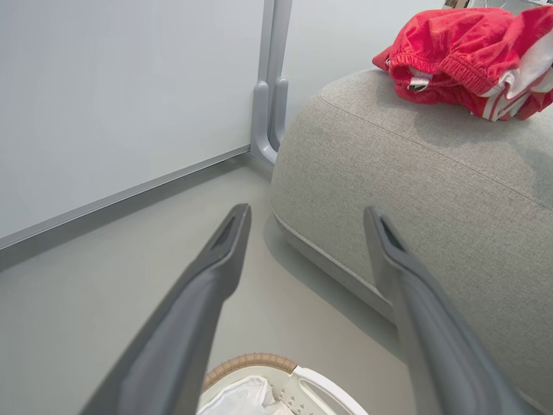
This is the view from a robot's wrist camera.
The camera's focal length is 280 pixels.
The camera sees the point at column 64, row 125 at a depth of 0.413m.
The camera sees the point at column 270, row 112 at a depth of 0.715m.
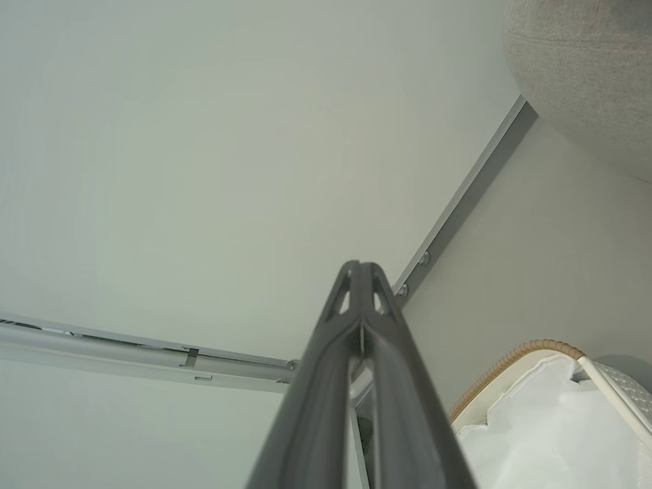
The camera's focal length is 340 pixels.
The camera sees the point at column 151, row 414 at a depth of 0.666m.
The camera sees the point at column 606, row 189 at a depth of 0.467m.
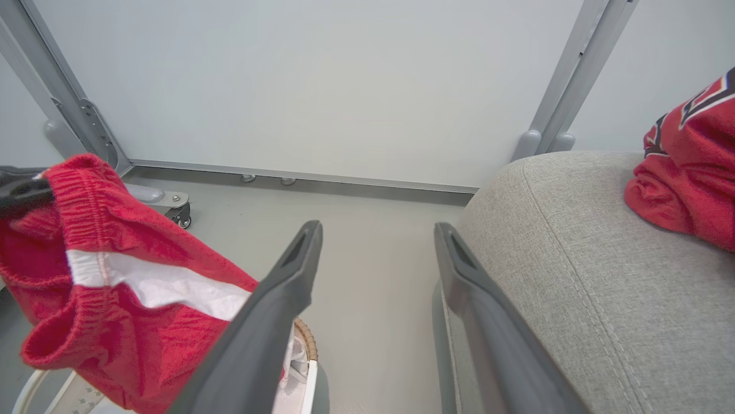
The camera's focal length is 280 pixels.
The camera sees the point at column 346, row 171 at a depth of 0.679m.
The camera sees the point at column 220, row 115 at a depth of 0.606m.
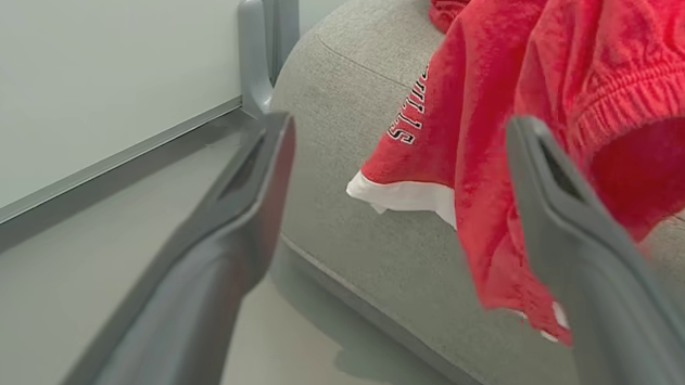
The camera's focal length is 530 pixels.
The camera sees the point at column 530, row 73 at a depth of 0.205m.
The camera sees the point at column 297, row 292 at a depth of 0.662m.
